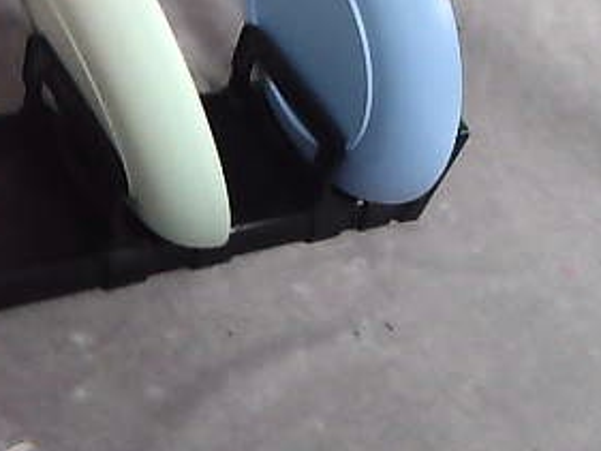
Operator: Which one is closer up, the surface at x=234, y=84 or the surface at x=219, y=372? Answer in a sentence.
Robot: Pretty sure it's the surface at x=219, y=372.
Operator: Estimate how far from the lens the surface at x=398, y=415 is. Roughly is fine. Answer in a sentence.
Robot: The depth is 20 inches.
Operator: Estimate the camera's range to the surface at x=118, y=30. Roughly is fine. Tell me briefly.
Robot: Close to 15 inches.
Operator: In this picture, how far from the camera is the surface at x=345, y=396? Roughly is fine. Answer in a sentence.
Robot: It's about 20 inches away.
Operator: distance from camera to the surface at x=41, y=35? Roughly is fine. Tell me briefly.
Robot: About 20 inches.
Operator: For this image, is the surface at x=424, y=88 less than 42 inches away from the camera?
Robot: yes
